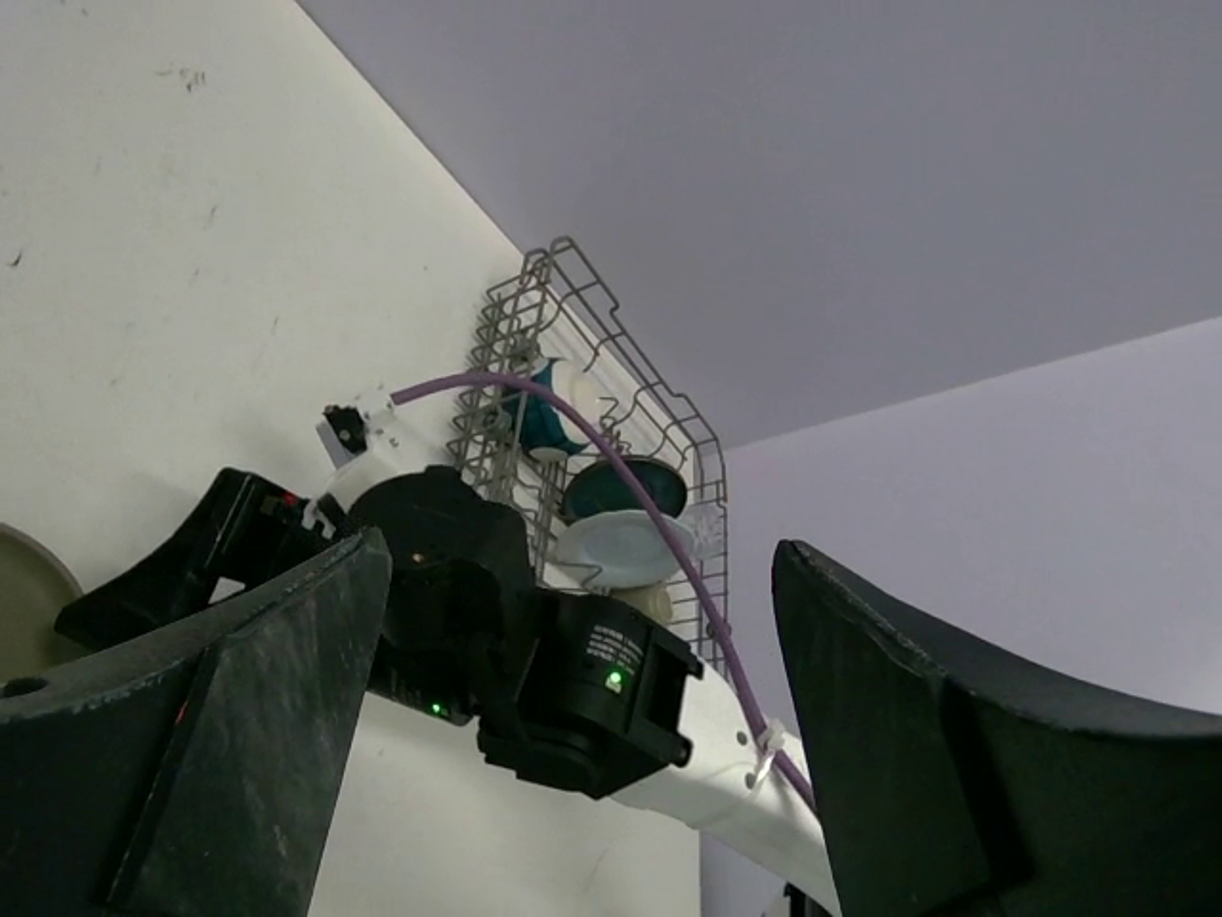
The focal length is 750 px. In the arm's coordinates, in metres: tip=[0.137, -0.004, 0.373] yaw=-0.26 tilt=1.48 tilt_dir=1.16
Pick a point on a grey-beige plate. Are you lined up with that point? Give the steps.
Grey-beige plate: pixel (35, 583)
Going straight down, the gripper lands: left of the image
Gap right in the image: about 0.046 m
Gap up in the image: about 0.070 m
Image right, in the arm's axes = (cos(yaw), sin(yaw)) = (cos(-0.26), sin(-0.26)) = (0.966, -0.257)
Image up, in the arm's axes = (-sin(yaw), cos(yaw)) = (0.257, 0.966)
Move = gap right * image right + gap up * image up = 0.046 * (0.966, -0.257) + 0.070 * (0.257, 0.966) = (0.062, 0.056) m
New position = tip + move = (0.137, -0.004) + (0.062, 0.056) = (0.199, 0.052) m
Length of the move = sqrt(0.062^2 + 0.056^2) = 0.084 m
Lined up (within 0.02 m)? 0.084 >= 0.02, so no
